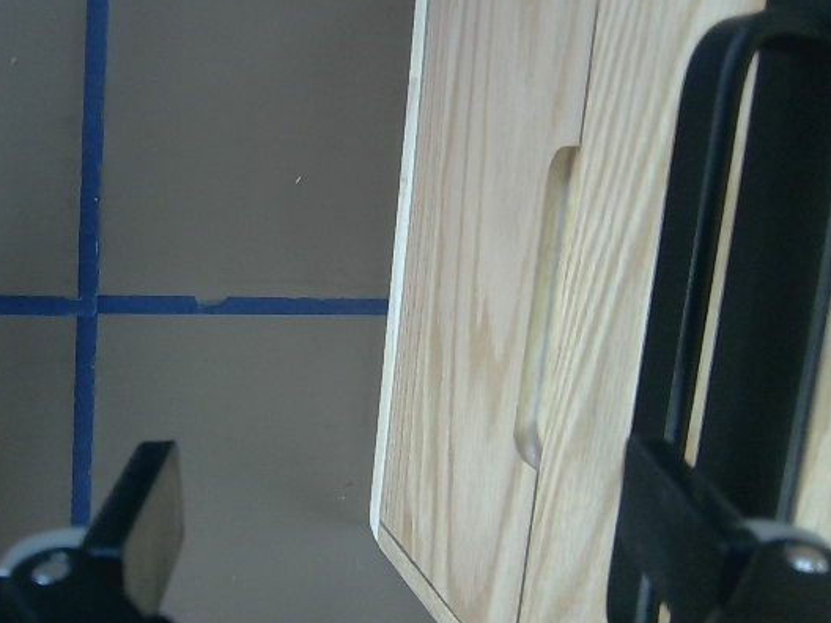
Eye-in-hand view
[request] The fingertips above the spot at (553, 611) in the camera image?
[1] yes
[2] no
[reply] 1
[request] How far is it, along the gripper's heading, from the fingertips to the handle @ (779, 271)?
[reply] 1 centimetre.
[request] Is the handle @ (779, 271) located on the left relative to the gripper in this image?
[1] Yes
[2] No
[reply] 2
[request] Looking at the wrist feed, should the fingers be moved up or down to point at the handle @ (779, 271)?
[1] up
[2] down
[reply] 1
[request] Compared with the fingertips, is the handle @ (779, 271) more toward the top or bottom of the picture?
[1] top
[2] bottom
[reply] 1
